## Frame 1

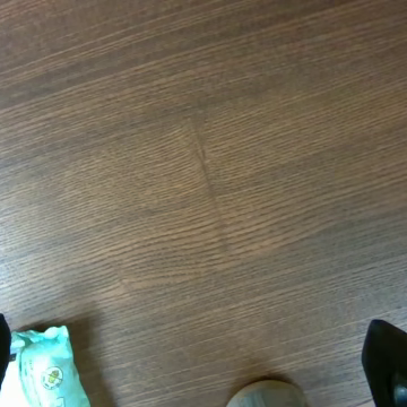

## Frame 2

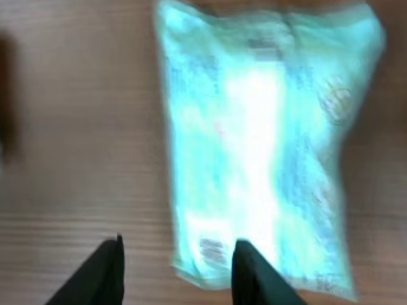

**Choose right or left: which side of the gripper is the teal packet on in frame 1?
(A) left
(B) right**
(A) left

